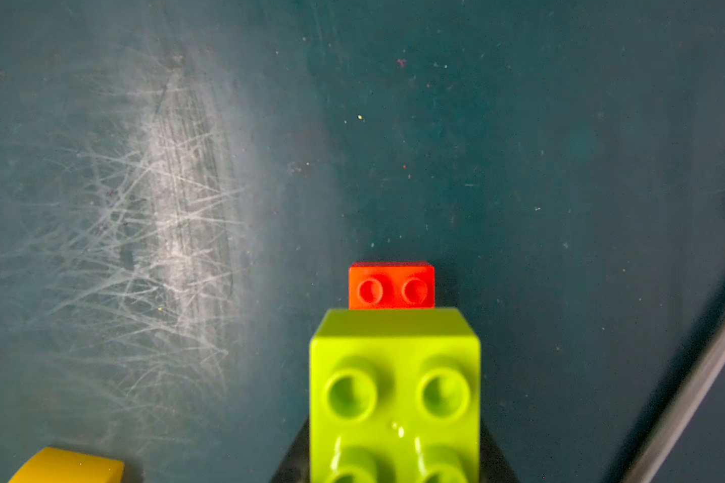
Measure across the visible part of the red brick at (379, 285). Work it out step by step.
Physical span ≈ 3.2 cm
Opposite edges: (348, 286), (435, 285)
Span in pixels = √((435 - 348)² + (286 - 285)²) = 87 px
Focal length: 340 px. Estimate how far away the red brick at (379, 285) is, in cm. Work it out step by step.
Depth = focal length × physical span / span in pixels = 340 × 3.2 / 87 = 12.5 cm
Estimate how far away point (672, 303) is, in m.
0.15
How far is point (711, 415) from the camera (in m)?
0.15
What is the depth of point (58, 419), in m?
0.14
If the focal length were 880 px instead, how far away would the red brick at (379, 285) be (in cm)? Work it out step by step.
Depth = focal length × physical span / span in pixels = 880 × 3.2 / 87 = 32.4 cm
